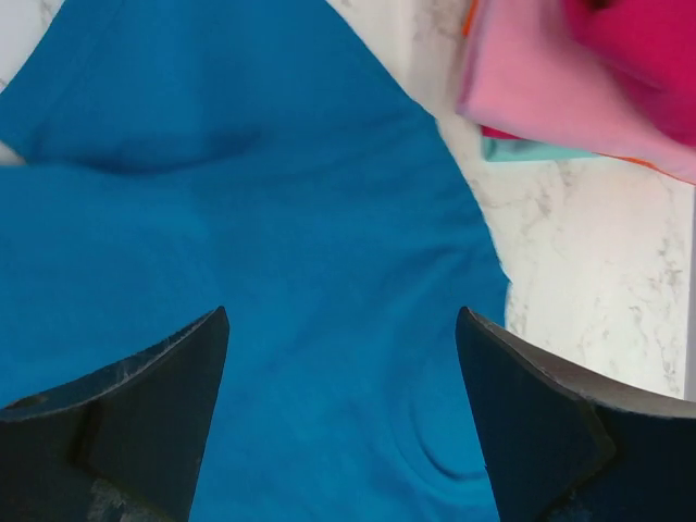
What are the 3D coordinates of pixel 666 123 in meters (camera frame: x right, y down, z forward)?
(0.170, -0.074, 0.223)

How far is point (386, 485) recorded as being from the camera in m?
0.290

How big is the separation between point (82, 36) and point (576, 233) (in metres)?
0.352

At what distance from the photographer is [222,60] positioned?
22.9 cm

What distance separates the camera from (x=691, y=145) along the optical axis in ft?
0.781

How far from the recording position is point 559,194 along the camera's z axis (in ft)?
1.072

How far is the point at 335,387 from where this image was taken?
10.59 inches

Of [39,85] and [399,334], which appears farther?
[399,334]

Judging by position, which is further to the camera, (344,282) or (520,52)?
(344,282)

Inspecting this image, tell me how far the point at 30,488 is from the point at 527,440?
90 millimetres

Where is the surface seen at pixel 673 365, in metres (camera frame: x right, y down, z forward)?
(0.314, 0.099, 0.402)

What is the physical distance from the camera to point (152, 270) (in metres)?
0.227

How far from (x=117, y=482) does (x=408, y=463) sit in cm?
25.4

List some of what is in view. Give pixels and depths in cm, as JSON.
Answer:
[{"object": "blue cloth", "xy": [272, 250], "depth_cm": 24.9}]

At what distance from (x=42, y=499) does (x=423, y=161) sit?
25.6cm

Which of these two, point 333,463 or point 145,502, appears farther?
point 333,463

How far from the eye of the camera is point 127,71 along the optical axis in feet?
0.703

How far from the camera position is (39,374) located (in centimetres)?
21.3
